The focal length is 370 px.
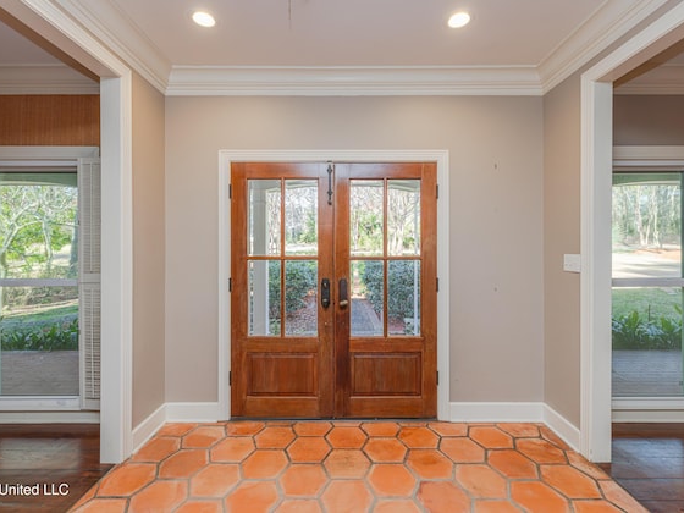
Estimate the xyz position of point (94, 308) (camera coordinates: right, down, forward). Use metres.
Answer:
(-1.87, 0.39, 2.87)

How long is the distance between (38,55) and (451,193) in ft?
10.4

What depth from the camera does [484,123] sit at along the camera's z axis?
283cm

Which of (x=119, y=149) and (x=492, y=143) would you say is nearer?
(x=119, y=149)

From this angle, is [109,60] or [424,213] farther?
[424,213]

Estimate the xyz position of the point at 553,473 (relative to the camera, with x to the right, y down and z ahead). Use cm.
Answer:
(126, 128, 215)

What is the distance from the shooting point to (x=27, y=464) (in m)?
2.36

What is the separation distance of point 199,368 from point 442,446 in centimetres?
187

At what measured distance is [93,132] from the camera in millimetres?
2917

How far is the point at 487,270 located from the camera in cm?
285

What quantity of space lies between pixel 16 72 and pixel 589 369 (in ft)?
15.1

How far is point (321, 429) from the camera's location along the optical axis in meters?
2.73

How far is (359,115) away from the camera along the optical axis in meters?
2.86

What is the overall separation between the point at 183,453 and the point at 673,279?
3902 mm

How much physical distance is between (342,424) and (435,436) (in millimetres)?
685

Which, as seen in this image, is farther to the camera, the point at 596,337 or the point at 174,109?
the point at 174,109

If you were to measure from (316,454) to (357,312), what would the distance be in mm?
1024

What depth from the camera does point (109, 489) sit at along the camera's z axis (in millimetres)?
2098

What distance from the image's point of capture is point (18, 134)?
2951 mm

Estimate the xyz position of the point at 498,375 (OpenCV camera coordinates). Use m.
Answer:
(1.22, 0.93, 2.84)

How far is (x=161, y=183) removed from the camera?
9.37 ft
